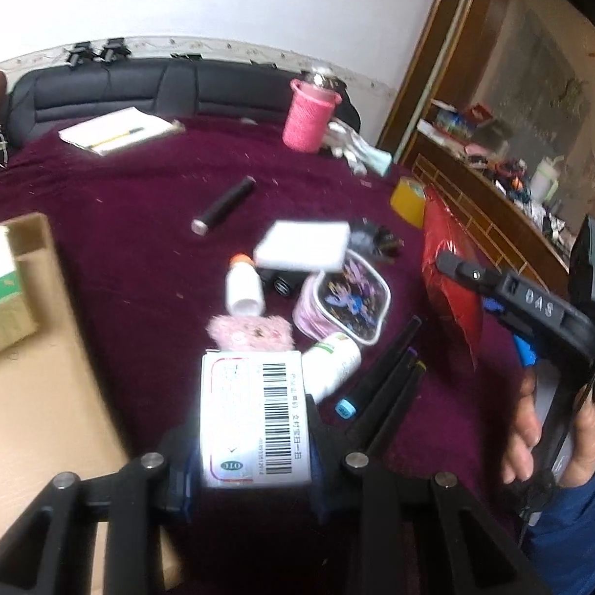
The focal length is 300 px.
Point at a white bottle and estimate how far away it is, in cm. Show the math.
Location: (243, 282)
Endpoints: (226, 285), (262, 284)
Span in pixels = √((262 - 226)² + (285 - 284)²) = 36 px
Physical span ≈ 2.8 cm
Depth = focal length · physical span / span in pixels = 300 · 2.8 / 36 = 23.3 cm
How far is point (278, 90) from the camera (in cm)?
115.7
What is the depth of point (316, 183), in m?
0.442
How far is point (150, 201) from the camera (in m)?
0.315
